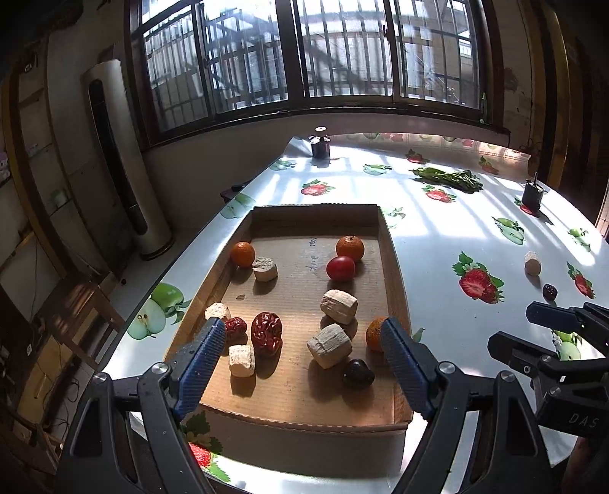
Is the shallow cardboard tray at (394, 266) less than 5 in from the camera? no
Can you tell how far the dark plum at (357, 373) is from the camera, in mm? ~161 mm
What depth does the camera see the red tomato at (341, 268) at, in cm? ~25.2 cm
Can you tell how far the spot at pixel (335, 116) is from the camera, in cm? ~114.4 cm
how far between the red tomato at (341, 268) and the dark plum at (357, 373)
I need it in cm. ~11.9 cm
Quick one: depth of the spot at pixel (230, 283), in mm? ~287 mm
